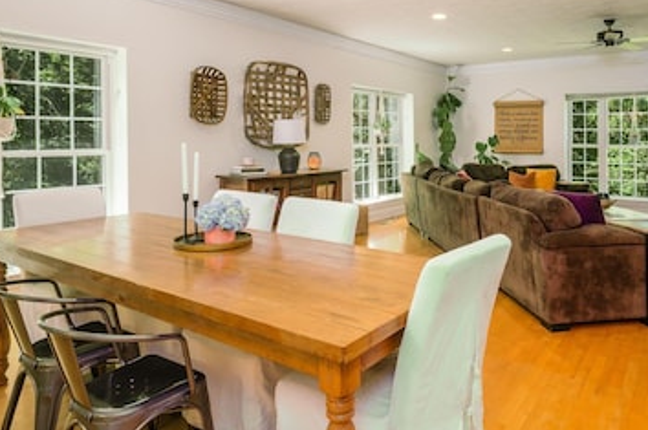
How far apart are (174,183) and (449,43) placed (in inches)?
151

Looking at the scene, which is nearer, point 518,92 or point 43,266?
point 43,266

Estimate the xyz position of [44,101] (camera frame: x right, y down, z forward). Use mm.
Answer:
(-1997, -864, 3856)

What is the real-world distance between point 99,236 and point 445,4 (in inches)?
137

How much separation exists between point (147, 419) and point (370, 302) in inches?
32.1

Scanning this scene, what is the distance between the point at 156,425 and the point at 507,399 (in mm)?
1559

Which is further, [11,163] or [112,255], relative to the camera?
[11,163]

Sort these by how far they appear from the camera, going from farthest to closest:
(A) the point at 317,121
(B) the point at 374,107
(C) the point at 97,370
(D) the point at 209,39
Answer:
1. (B) the point at 374,107
2. (A) the point at 317,121
3. (D) the point at 209,39
4. (C) the point at 97,370

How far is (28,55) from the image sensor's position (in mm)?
3733

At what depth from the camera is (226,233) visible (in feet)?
7.35

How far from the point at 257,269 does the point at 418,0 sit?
338cm

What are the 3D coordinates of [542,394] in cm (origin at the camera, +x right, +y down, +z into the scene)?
(108, 87, 235)

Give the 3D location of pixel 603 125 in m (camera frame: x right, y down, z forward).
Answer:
(4.29, -1.37, 6.75)

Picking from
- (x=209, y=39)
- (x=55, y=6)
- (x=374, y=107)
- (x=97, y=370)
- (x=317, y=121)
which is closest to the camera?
(x=97, y=370)

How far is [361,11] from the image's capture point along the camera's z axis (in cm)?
467

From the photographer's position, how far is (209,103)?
15.2 ft

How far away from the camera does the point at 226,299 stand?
5.14ft

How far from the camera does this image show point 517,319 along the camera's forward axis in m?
3.30

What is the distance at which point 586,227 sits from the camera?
3.01m

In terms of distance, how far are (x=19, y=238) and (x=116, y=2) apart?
2248 millimetres

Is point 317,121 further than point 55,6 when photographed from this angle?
Yes

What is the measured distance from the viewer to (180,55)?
4403 mm

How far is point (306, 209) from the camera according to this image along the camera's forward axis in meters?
2.56
